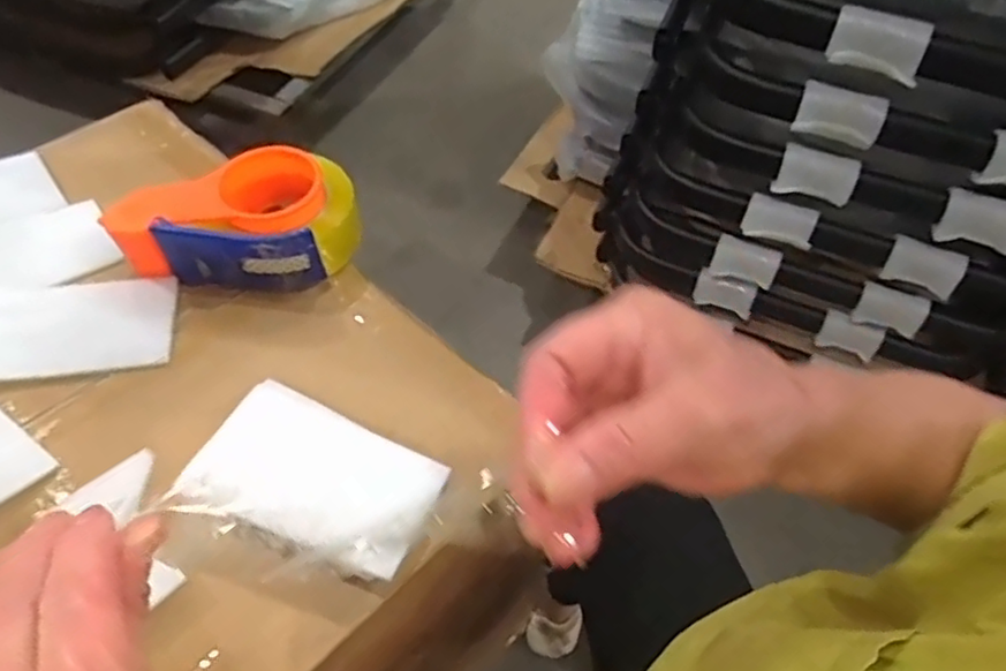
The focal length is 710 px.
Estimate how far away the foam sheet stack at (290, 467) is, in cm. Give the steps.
Edge pixels: (210, 437), (413, 538)
Physical span ≈ 13.9 cm
Apparent span = sqrt((413 - 210)^2 + (538 - 437)^2) = 227 px
Distance from the camera = focal length * physical span / apparent span = 710 * 13.9 / 227 = 43.5 cm
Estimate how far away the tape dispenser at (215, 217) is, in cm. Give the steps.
Edge pixels: (132, 267), (355, 189)
Physical span ≈ 18.3 cm
Apparent span = sqrt((355 - 132)^2 + (267 - 189)^2) = 236 px
Distance from the camera = focal length * physical span / apparent span = 710 * 18.3 / 236 = 55.1 cm
